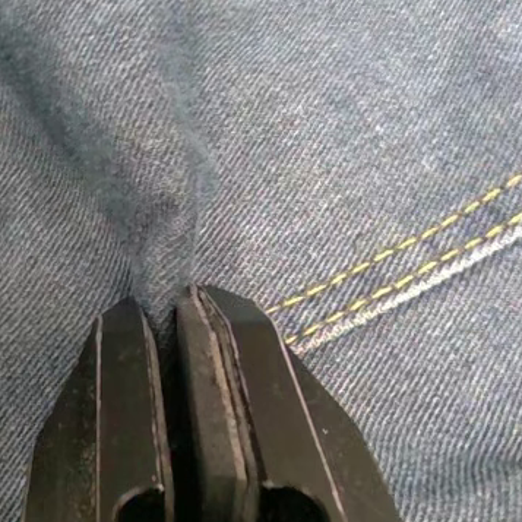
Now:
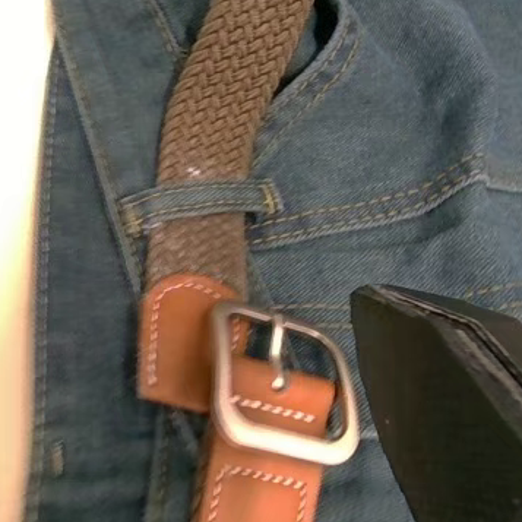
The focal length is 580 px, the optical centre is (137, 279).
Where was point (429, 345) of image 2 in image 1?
on the gripper
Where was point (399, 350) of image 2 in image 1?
on the gripper
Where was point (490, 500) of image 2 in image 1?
on the gripper
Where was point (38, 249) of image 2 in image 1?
out of view
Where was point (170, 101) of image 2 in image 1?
out of view
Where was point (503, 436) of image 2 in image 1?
on the gripper
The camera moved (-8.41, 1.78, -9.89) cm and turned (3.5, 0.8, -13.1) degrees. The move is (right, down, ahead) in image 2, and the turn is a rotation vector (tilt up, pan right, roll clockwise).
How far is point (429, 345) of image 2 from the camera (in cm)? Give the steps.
Match in image 1: it moves with the camera, so can't triangulate
Estimated depth: about 7.3 cm
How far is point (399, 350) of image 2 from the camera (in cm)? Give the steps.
Match in image 1: it moves with the camera, so can't triangulate
Estimated depth: about 8.2 cm
